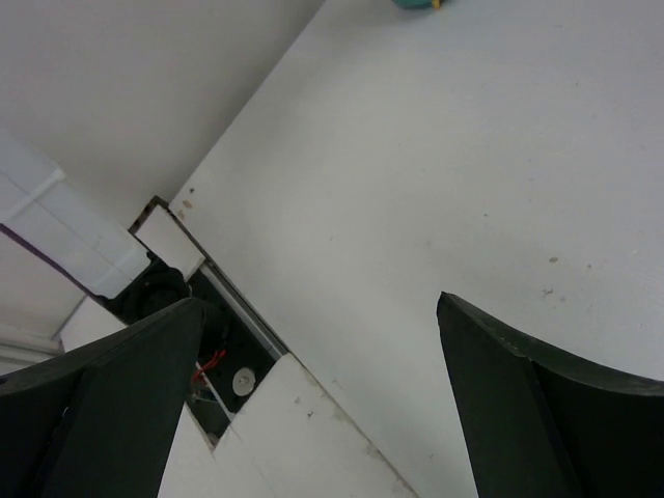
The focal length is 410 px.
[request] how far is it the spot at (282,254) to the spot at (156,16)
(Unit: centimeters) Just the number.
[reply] 38.8
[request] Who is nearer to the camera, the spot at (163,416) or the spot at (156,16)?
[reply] spot at (163,416)
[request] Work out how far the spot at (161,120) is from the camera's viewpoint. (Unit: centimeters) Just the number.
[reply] 63.1
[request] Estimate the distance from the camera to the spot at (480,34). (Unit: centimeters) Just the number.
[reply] 45.5
